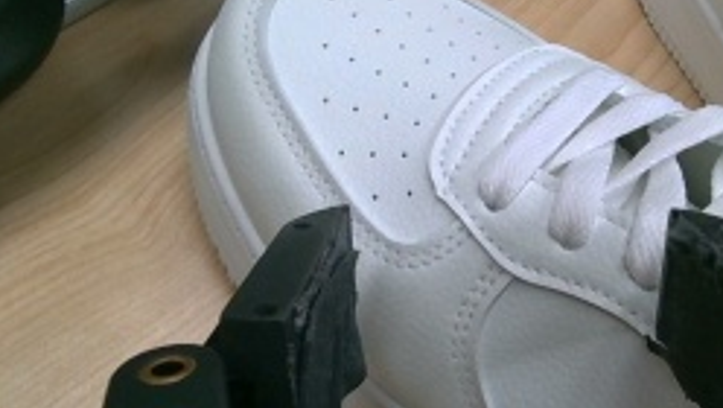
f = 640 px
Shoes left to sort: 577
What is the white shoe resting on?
The white shoe is on a light wood-look surface.
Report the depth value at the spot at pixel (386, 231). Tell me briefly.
13.2 cm.
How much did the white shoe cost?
Can't tell from the photo.
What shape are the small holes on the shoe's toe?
Round
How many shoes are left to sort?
There are 577 shoes left to sort.
